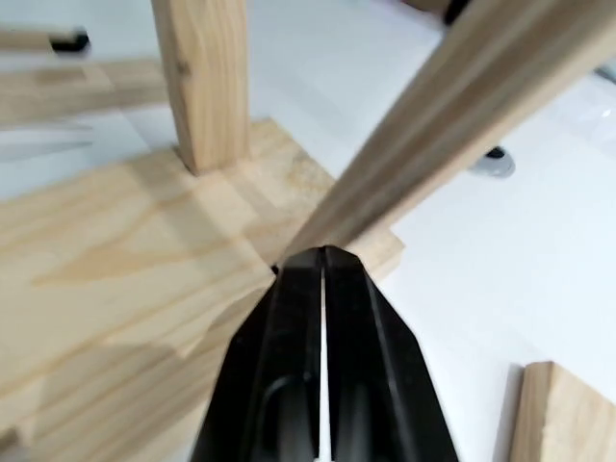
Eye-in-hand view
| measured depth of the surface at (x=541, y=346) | 172mm |
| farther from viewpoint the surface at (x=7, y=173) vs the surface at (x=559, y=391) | the surface at (x=7, y=173) |
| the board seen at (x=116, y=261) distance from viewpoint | 132mm |
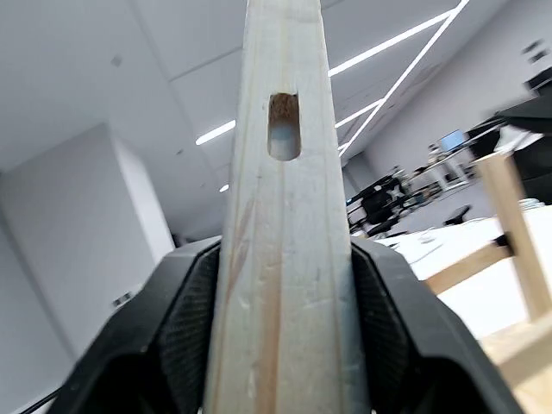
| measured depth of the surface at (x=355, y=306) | 70mm |
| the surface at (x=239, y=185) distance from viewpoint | 83mm |
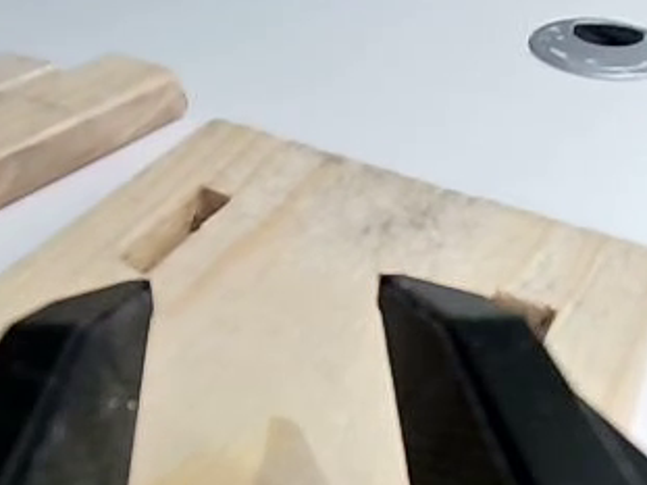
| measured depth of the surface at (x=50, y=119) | 214mm |
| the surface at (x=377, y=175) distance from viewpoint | 185mm |
